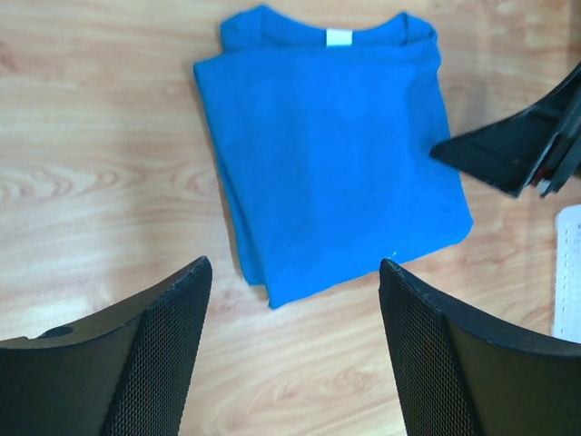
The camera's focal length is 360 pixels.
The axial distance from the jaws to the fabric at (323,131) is 0.17 m.
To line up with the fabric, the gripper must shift right.
